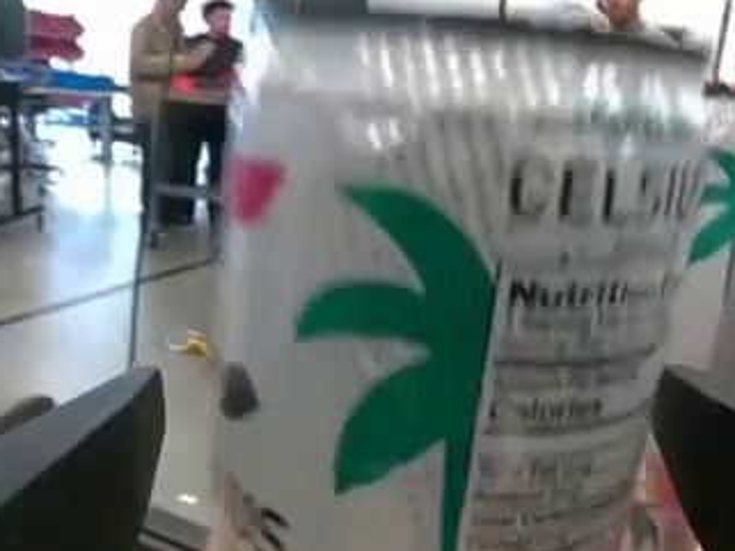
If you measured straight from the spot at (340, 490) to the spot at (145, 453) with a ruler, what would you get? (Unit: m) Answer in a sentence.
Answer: Taking depth into account, the spot at (340, 490) and the spot at (145, 453) are 0.031 m apart.
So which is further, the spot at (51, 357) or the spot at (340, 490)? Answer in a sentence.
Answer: Ranking the spot at (51, 357) and the spot at (340, 490) by depth, the farther comes out as the spot at (51, 357).
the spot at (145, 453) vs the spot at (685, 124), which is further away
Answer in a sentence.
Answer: Of the pair the spot at (145, 453) and the spot at (685, 124), the one farther out is the spot at (145, 453).
